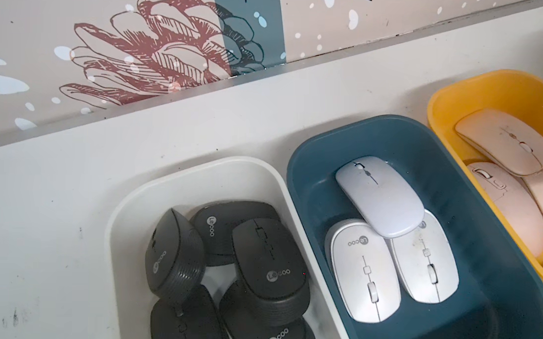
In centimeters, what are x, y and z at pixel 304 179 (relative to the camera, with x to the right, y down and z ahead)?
(3.8, 1.1, 36.3)

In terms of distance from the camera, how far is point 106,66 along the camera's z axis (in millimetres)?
471

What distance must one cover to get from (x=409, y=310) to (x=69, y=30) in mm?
476

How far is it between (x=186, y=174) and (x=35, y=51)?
0.255 m

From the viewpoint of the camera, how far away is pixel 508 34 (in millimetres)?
516

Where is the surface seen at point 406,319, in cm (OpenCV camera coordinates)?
(12.9, 13.3, 29.5)

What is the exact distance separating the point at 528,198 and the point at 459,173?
3.51 inches

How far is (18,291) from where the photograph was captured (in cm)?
34.9

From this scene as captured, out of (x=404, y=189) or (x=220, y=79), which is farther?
(x=220, y=79)

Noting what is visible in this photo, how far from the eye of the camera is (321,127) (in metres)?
0.438

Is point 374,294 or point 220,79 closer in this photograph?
point 374,294

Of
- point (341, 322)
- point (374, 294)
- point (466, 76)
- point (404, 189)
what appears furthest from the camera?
point (466, 76)

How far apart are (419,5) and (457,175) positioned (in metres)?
0.350

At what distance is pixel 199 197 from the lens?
1.158 feet

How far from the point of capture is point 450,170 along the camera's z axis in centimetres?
31.6

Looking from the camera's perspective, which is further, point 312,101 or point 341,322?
point 312,101

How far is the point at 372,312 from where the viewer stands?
0.940 feet

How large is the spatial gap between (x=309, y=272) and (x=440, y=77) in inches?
14.06

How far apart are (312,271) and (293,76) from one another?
30.3cm

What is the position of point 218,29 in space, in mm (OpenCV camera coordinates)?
(-68, -177, 479)

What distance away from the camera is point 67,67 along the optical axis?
1.504 feet

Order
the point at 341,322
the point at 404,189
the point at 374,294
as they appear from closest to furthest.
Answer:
the point at 341,322 → the point at 374,294 → the point at 404,189

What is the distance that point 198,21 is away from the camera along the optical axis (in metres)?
0.463
